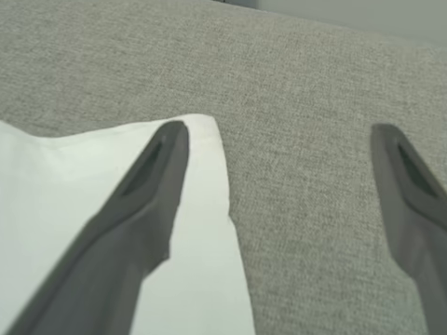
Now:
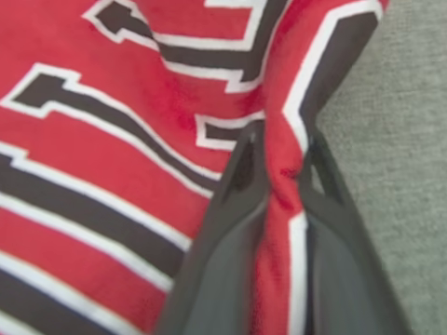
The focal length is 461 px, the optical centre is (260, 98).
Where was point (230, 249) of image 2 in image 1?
moved
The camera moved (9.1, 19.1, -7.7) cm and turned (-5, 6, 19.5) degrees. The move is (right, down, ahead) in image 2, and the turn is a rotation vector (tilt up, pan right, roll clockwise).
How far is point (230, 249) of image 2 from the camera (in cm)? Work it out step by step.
Match in image 1: it moved, so can't triangulate
Depth by eye ≈ 6.9 cm
